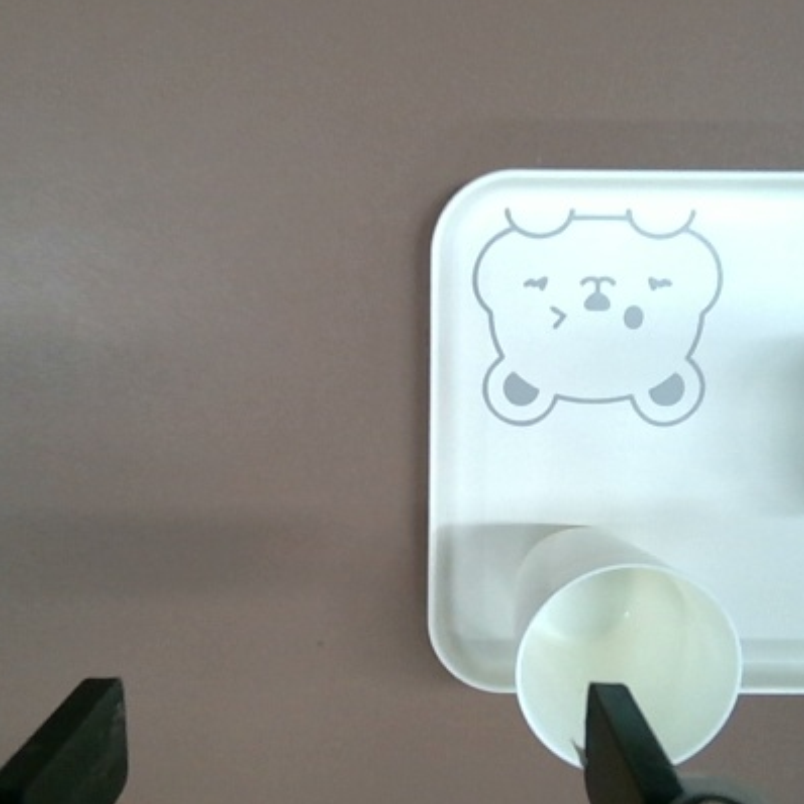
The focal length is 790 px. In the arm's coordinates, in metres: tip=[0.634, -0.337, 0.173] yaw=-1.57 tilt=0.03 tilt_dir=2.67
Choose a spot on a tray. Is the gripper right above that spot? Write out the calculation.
Tray: at (758, 299)
Spot straight below the gripper: (387, 522)
Error right in the picture: about 0.158 m
Error up in the picture: about 0.094 m
Picture right, in the arm's axes = (cos(yaw), sin(yaw)) = (cos(-1.57), sin(-1.57)) = (0.001, -1.000)
Picture up, in the arm's axes = (-sin(yaw), cos(yaw)) = (1.000, 0.001)
Move = error right * picture right + error up * picture up = 0.158 * (0.001, -1.000) + 0.094 * (1.000, 0.001) = (0.094, -0.158) m
New position = tip + move = (0.634, -0.337) + (0.094, -0.158) = (0.728, -0.495) m
Length of the move = sqrt(0.094^2 + (-0.158)^2) = 0.184 m
Lined up (within 0.02 m)? 0.184 >= 0.02, so no
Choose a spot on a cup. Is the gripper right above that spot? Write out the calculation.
Cup: at (607, 613)
Spot straight below the gripper: (387, 522)
Error right in the picture: about 0.097 m
Error up in the picture: about -0.042 m
Picture right, in the arm's axes = (cos(yaw), sin(yaw)) = (cos(-1.57), sin(-1.57)) = (0.001, -1.000)
Picture up, in the arm's axes = (-sin(yaw), cos(yaw)) = (1.000, 0.001)
Move = error right * picture right + error up * picture up = 0.097 * (0.001, -1.000) + (-0.042) * (1.000, 0.001) = (-0.042, -0.097) m
New position = tip + move = (0.634, -0.337) + (-0.042, -0.097) = (0.592, -0.434) m
Length of the move = sqrt((-0.042)^2 + (-0.097)^2) = 0.106 m
Lined up (within 0.02 m)? 0.106 >= 0.02, so no
